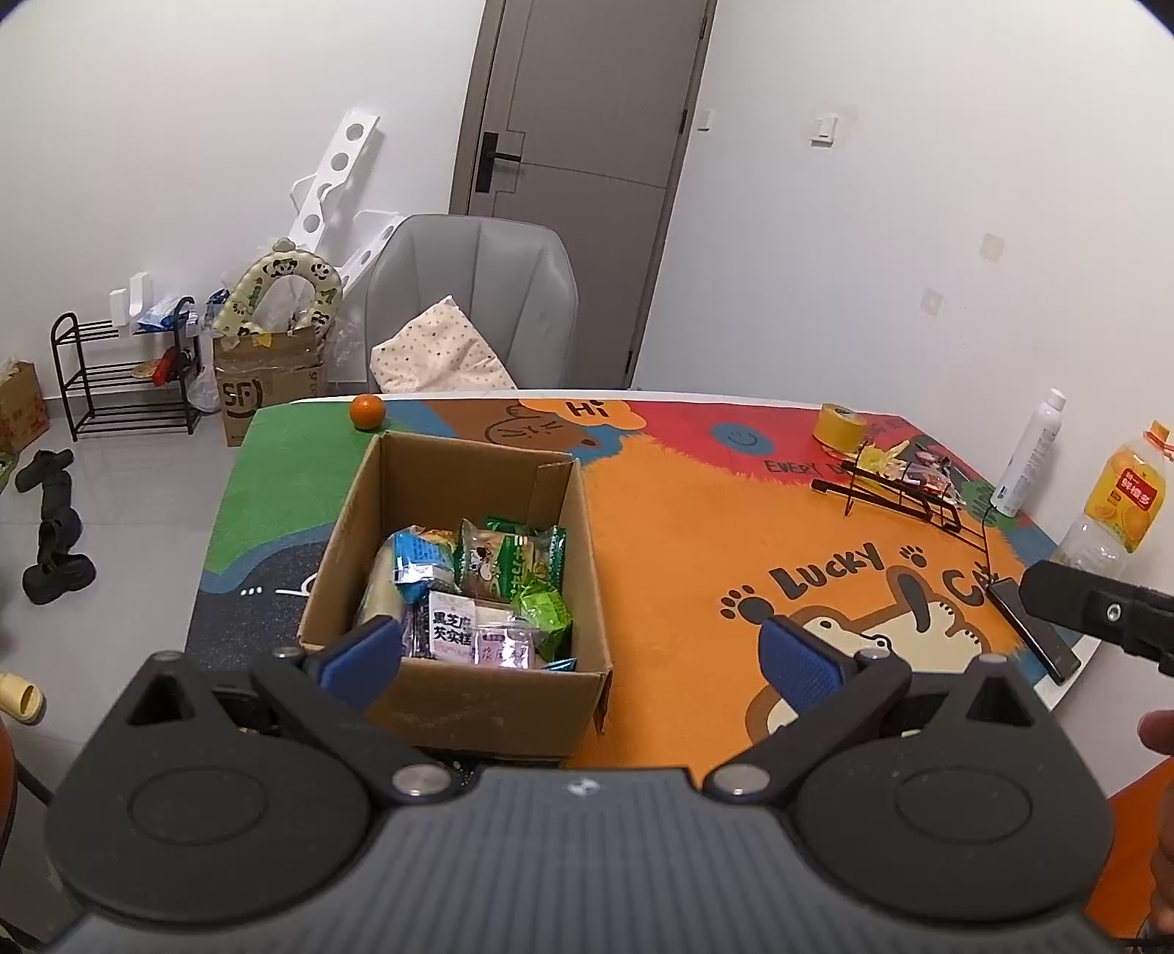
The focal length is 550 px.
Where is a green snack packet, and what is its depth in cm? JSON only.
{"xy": [540, 604], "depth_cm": 34.4}
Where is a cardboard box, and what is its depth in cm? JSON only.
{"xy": [258, 369], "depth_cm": 155.9}
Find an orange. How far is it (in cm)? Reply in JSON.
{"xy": [368, 412], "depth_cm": 57.6}
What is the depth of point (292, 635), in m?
0.34
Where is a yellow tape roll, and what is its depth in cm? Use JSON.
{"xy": [837, 428], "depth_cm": 76.6}
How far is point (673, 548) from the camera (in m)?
0.51
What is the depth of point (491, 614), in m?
0.34
